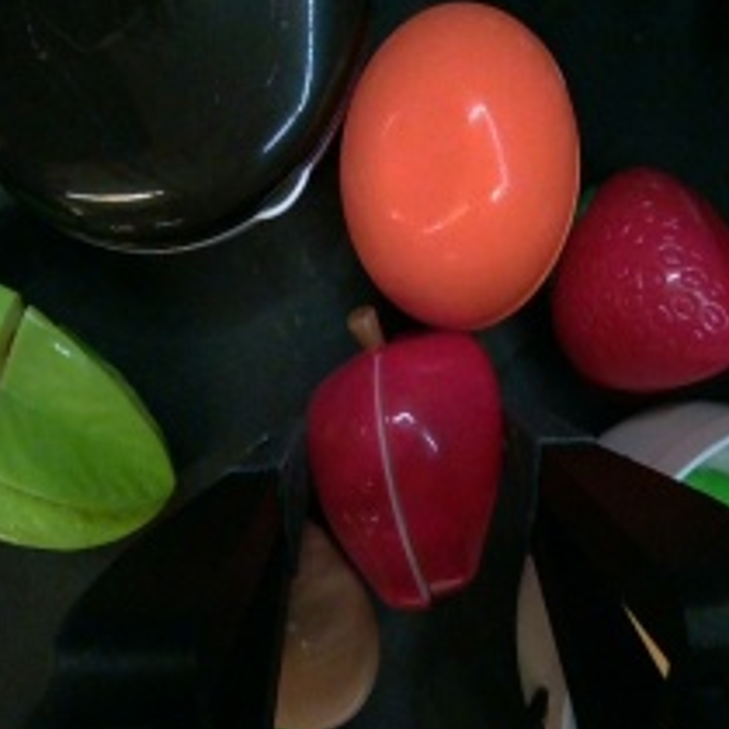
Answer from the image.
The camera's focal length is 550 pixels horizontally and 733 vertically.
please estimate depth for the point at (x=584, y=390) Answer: Maybe 173 millimeters.
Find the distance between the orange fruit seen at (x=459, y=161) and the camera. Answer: About 118 millimeters from the camera.
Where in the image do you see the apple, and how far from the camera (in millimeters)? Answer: (x=407, y=466), 125 millimeters
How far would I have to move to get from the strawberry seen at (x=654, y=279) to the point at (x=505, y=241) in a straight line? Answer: ~42 millimeters
